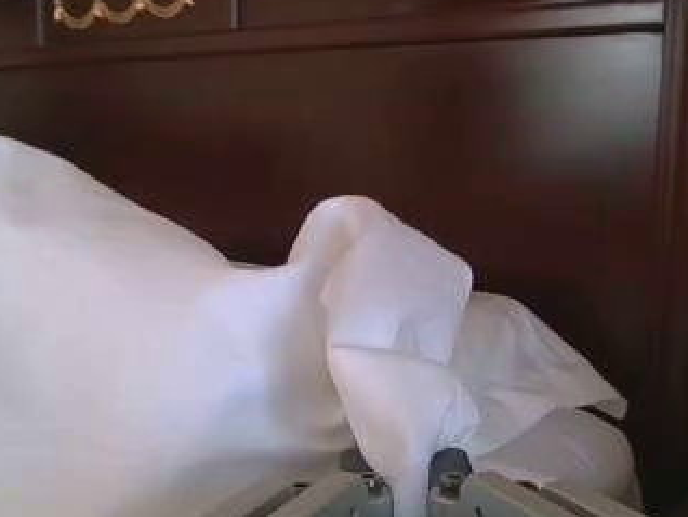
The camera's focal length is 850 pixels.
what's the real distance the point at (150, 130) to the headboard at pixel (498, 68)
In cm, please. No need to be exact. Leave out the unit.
63
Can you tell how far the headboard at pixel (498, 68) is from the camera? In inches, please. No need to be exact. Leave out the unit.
40
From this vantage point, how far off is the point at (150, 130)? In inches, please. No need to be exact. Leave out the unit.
55
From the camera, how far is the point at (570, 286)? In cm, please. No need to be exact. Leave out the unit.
99
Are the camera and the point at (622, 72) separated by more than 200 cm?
No.
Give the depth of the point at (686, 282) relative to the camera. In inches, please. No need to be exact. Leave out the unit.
34
